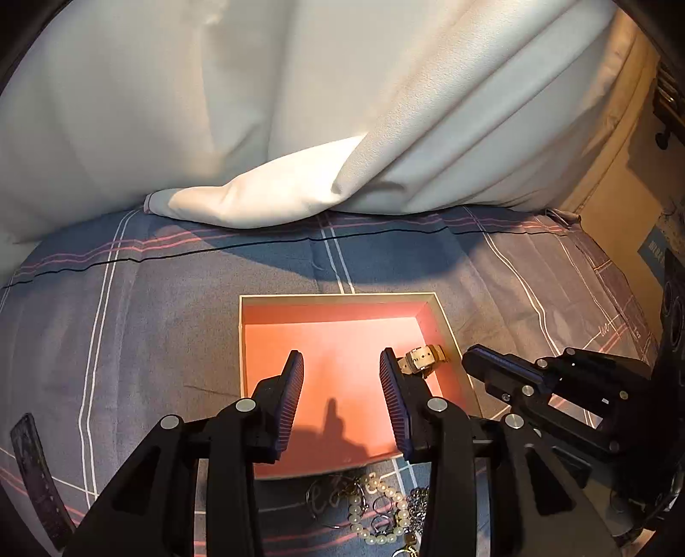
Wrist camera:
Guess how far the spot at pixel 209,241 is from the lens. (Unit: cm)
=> 29.9
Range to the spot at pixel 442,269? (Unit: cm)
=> 35.3
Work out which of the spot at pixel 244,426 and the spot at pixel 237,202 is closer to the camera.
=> spot at pixel 244,426
